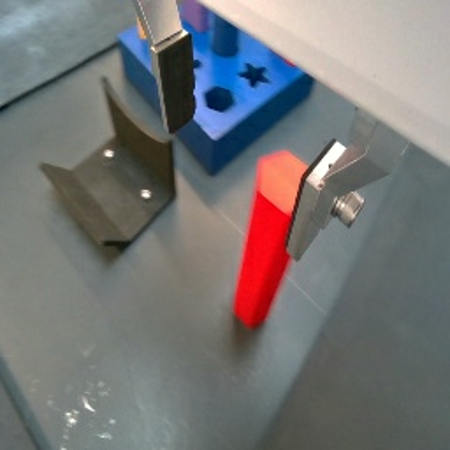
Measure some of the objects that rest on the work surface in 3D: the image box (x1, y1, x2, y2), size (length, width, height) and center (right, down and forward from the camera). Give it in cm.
1. red hexagonal block: [234, 151, 308, 327]; [4.0, 3.3, 15.0]; [3.0, 2.3, 23.6] cm
2. black metal bracket: [40, 79, 176, 246]; [11.5, 10.6, 5.9]; [-13.7, -4.4, 32.1] cm

